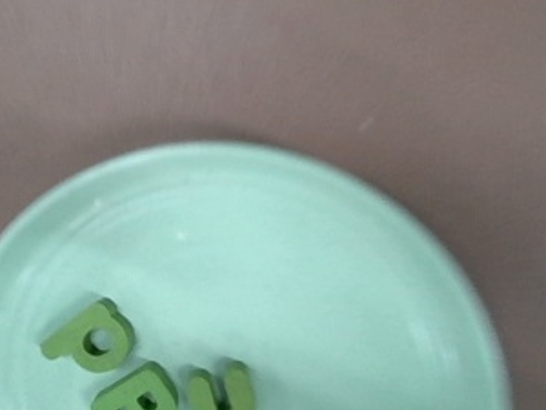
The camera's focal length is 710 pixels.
> How far into the scene is the green plate located at <403, 281>, counting from the camera in meters? Answer in JSON.
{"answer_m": 0.247}
> What's the camera depth reading for the surface at <408, 33> in meters? Answer in JSON.
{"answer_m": 0.249}
> Determine the distance from the green plate located at <403, 281> to the surface at <403, 155>. Answer in meters. Answer in JSON.
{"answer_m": 0.045}
> distance camera the surface at <475, 172>
Answer in meters. Answer in JSON.
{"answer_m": 0.255}
